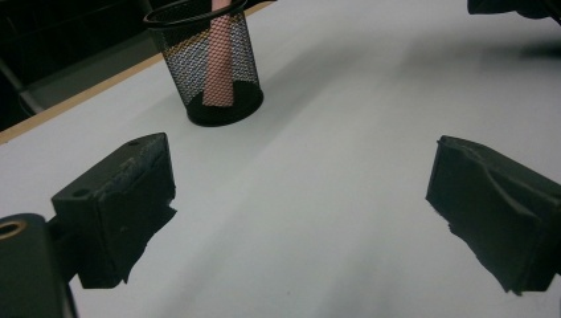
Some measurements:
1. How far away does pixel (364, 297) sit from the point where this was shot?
Approx. 14.1 cm.
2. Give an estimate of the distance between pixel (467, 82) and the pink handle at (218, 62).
Approx. 23.6 cm.
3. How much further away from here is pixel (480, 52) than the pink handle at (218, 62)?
Approx. 7.1 cm.
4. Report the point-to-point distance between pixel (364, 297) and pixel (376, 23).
Approx. 42.3 cm.
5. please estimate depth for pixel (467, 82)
Approx. 27.5 cm.
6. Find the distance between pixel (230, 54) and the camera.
Approx. 25.0 cm.
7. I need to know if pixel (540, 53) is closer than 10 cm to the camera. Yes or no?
No.
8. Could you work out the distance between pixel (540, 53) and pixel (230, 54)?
Approx. 31.8 cm.
